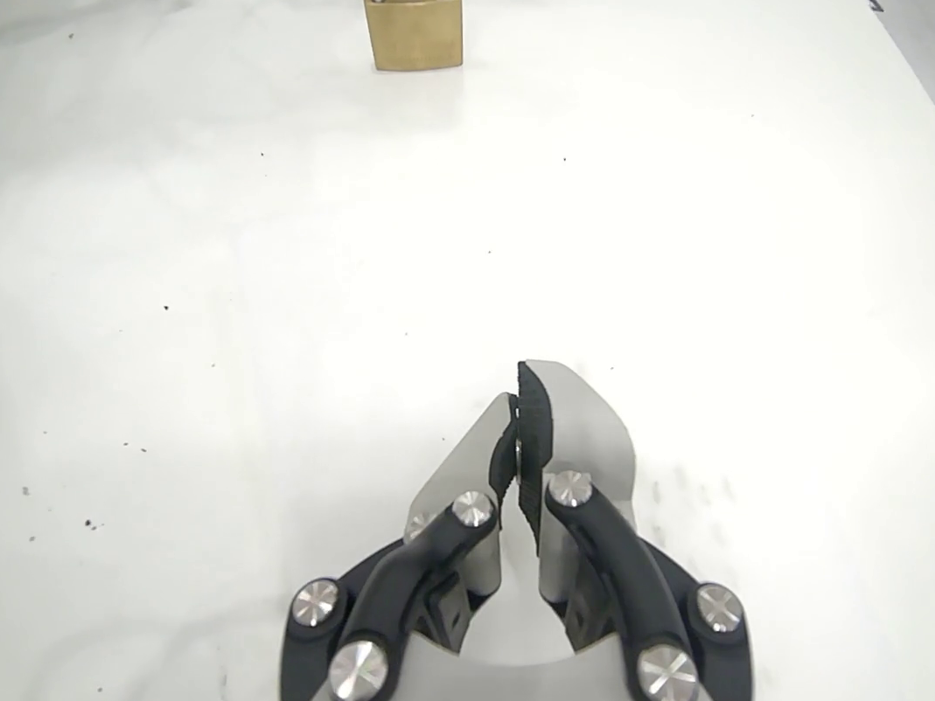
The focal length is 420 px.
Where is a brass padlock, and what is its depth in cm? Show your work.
Pixel: (412, 24)
Edges: (366, 10), (461, 10)
Size in pixels = 461 - 366 = 95 px
Real size ~ 4.5 cm
Depth = focal length * real size / size in pixels = 420 * 4.5 / 95 = 19.9 cm
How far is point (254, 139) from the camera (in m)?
0.192
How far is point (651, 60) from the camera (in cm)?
22.9
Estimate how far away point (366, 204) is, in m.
0.184
